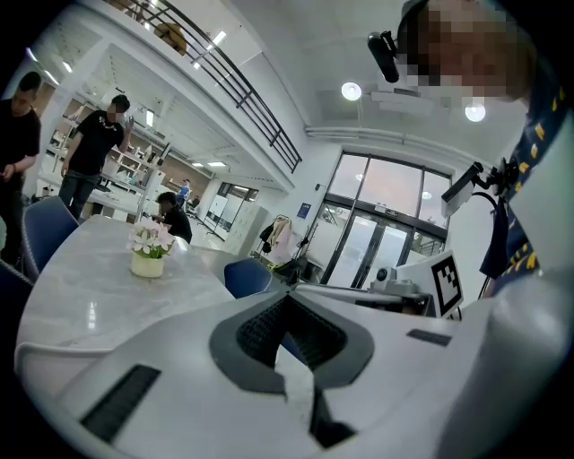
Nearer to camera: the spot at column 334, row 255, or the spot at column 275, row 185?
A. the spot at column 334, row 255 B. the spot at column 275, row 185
A. the spot at column 334, row 255
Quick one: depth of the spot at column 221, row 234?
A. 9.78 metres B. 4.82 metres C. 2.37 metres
B. 4.82 metres
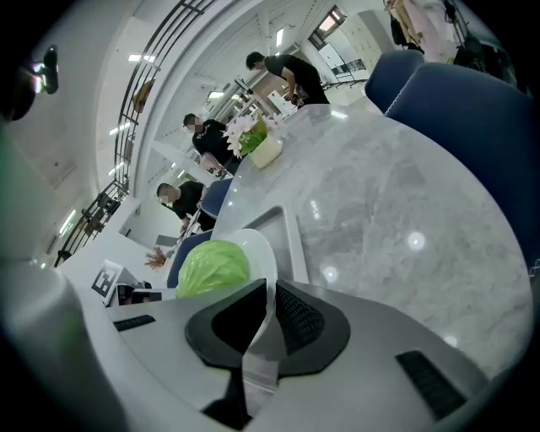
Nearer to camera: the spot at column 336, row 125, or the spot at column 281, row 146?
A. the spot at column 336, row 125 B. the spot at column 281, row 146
A. the spot at column 336, row 125
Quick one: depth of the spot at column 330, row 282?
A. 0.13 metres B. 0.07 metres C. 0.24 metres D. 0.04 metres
A. 0.13 metres
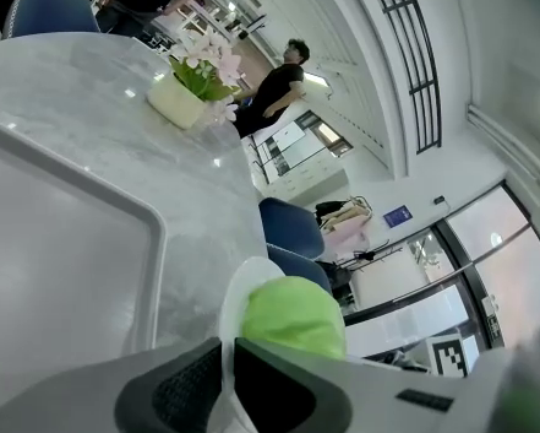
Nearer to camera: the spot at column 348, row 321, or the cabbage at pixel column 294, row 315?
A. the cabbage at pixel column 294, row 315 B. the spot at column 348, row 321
A. the cabbage at pixel column 294, row 315
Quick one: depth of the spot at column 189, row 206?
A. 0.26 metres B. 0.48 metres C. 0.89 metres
A. 0.26 metres
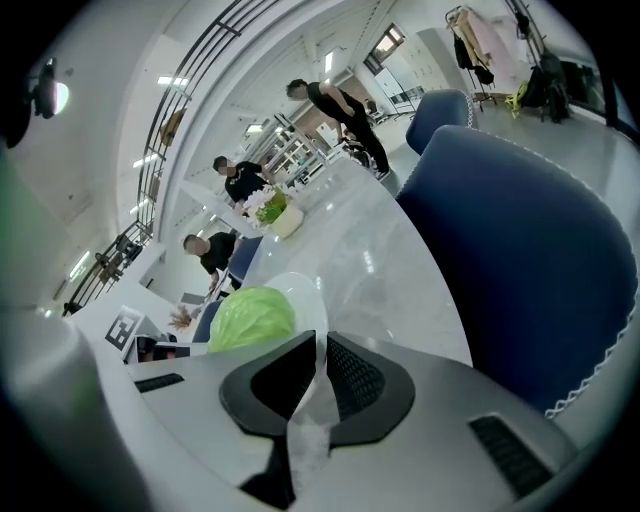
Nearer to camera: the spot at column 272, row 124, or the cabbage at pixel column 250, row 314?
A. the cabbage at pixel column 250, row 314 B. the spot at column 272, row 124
A. the cabbage at pixel column 250, row 314
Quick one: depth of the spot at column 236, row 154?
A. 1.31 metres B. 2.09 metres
B. 2.09 metres
